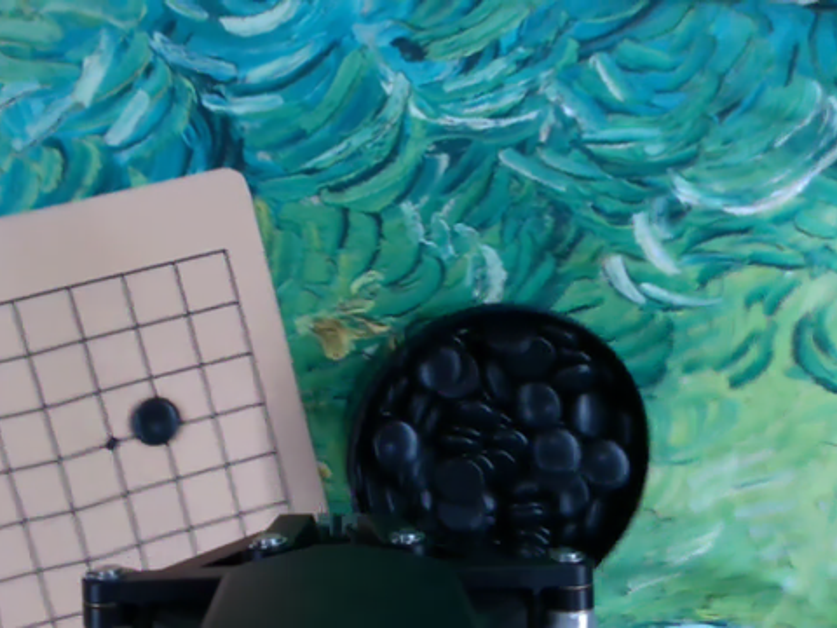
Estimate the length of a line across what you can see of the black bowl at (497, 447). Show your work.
Actual size ≈ 12.9 cm
Edge pixels: (353, 419), (647, 440)
Apparent size = √((647 - 353)² + (440 - 419)²) = 295 px
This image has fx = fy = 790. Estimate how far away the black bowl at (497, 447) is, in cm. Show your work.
Depth = focal length · actual size / apparent size = 790 · 12.9 / 295 = 34.5 cm
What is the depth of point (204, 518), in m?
0.362
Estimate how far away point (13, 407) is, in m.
0.345
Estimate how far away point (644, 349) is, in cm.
38.2
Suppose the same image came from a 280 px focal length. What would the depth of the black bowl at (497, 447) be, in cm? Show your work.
Depth = focal length · actual size / apparent size = 280 · 12.9 / 295 = 12.2 cm
